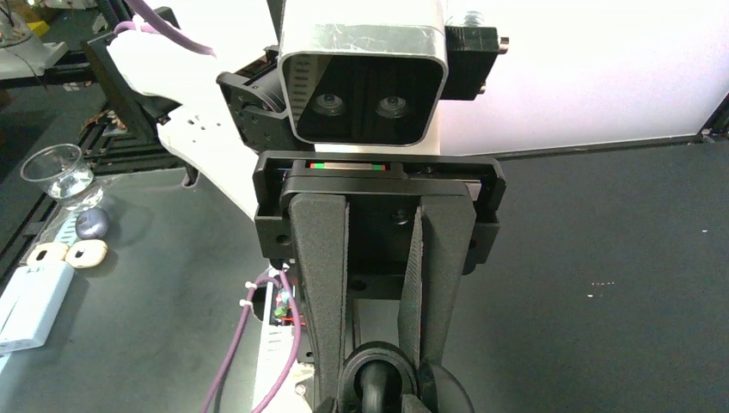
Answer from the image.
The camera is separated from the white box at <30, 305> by 0.50 metres.
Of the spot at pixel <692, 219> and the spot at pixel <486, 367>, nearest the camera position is the spot at pixel <486, 367>.
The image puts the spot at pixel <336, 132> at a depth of 0.13 metres.
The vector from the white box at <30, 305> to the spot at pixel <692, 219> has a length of 0.96 metres.
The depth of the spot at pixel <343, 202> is 0.13 metres.
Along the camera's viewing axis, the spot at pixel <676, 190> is 0.61 metres out.
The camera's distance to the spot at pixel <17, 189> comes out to 0.71 metres.
